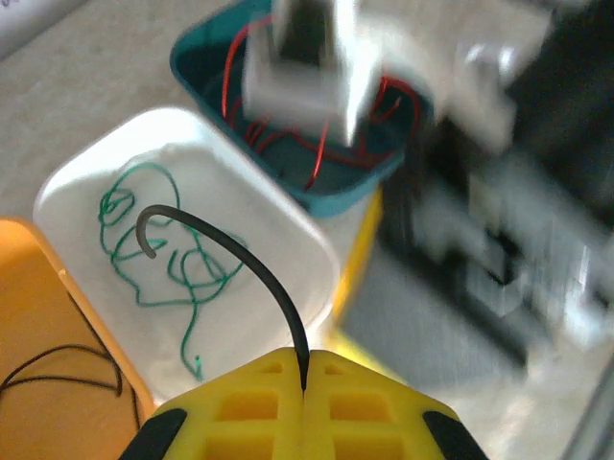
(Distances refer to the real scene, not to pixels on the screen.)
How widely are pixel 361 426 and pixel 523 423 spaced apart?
0.293 m

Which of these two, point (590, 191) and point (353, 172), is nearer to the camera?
point (590, 191)

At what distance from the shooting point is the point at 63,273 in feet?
0.893

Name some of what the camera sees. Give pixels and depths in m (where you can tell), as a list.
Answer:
- teal tray (192, 67): 0.389 m
- black cable (242, 256)
- green cable (169, 268)
- white tray (274, 309)

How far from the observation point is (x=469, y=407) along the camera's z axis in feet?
0.940

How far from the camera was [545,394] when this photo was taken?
28.7cm

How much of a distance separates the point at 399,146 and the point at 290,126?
0.374ft

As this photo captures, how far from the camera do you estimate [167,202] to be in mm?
366

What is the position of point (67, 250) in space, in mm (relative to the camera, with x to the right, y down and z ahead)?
(-205, 15, 329)

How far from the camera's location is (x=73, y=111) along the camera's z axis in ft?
1.387

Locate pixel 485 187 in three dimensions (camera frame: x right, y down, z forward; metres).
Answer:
(0.040, -0.010, 0.081)

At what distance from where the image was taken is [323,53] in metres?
0.103

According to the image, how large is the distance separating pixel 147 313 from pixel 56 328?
7.8 cm

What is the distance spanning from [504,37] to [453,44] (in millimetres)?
60

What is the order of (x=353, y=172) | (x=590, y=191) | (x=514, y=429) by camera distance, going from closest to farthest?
(x=590, y=191), (x=514, y=429), (x=353, y=172)

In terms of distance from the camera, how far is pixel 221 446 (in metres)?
0.060

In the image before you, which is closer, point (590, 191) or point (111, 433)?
point (590, 191)

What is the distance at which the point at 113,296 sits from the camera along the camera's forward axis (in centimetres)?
33.3
